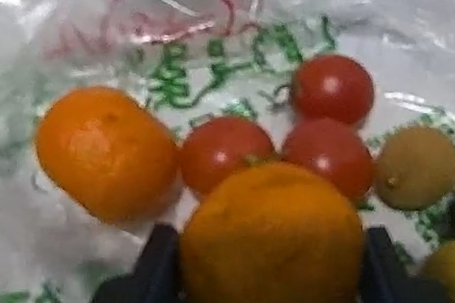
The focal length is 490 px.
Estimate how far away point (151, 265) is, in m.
0.098
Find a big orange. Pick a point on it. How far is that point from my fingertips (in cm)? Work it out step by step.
Where the fingertips would meet: pixel (265, 245), depth ~ 13.1 cm
Big orange: pixel (103, 148), depth ~ 11.8 cm
Forward = object depth - fingertip depth = 11.8 - 13.1 = -1.3 cm
Right of the fingertips ~ -4.1 cm
Down from the fingertips ~ -2.7 cm
Distance = sqrt(forward**2 + right**2 + down**2) = sqrt((-1.3)**2 + (-4.1)**2 + (-2.7)**2) = 5.1 cm
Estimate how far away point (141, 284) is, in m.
0.092
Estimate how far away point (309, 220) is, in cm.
10.2
